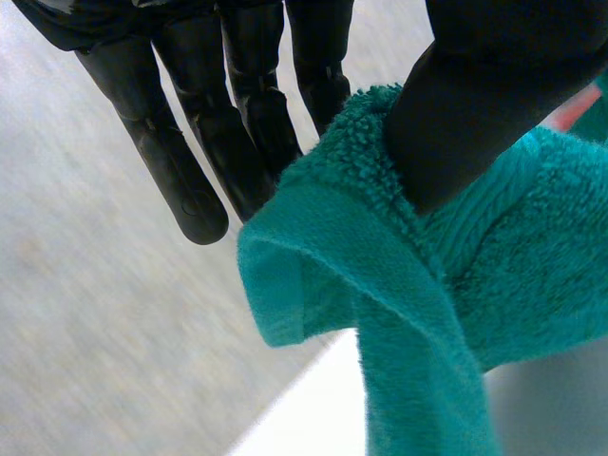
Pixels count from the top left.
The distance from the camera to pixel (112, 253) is 0.542 m.
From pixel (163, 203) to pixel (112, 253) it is 0.105 m.
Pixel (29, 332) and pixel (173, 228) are 0.229 m apart.
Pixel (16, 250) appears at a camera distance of 0.497 m.
